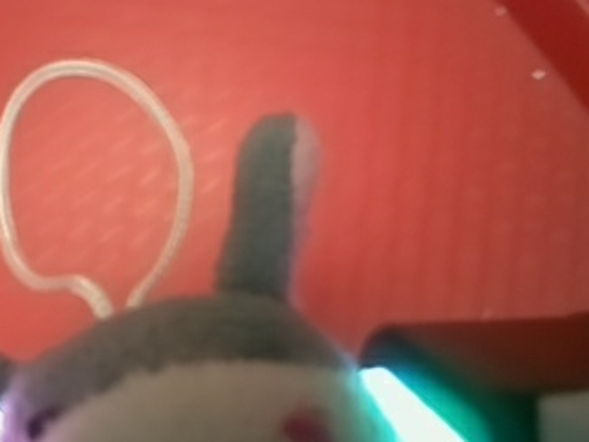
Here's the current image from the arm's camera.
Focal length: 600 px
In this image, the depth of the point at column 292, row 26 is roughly 6.6 inches.
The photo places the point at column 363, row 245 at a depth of 6.6 inches.
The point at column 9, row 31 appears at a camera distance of 6.2 inches.
